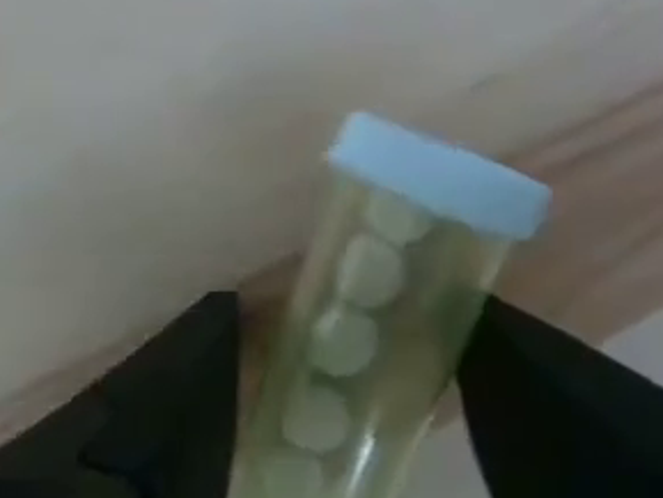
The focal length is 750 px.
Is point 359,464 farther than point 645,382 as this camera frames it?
Yes

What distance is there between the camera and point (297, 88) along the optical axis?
103 millimetres

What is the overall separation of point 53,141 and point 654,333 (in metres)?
0.092

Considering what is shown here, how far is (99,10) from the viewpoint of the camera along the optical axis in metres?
0.099

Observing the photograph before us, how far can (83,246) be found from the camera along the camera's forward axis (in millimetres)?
105

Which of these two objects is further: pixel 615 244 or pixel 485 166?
pixel 615 244

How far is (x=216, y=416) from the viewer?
0.086 meters

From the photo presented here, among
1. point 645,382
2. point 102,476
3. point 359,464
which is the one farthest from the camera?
point 359,464

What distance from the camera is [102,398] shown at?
7.2 cm

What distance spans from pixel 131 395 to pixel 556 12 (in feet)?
0.249

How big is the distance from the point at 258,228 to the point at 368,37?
0.031 metres

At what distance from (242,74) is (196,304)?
3.3 centimetres

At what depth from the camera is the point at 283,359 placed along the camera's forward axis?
3.99 inches

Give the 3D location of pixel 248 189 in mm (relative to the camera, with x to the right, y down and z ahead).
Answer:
(-12, -9, 105)

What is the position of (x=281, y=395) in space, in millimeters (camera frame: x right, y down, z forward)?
(-7, 20, 101)

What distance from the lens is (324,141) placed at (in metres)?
0.105

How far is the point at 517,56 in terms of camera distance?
0.104 metres

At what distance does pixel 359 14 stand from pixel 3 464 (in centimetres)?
7.2

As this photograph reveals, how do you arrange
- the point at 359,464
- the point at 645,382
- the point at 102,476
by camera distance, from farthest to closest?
the point at 359,464 → the point at 645,382 → the point at 102,476

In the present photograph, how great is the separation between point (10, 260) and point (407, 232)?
0.188ft

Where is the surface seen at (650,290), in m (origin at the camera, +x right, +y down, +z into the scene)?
(0.046, 0.006, 0.113)

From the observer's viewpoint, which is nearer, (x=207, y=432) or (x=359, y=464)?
(x=207, y=432)

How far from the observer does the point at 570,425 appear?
75 mm
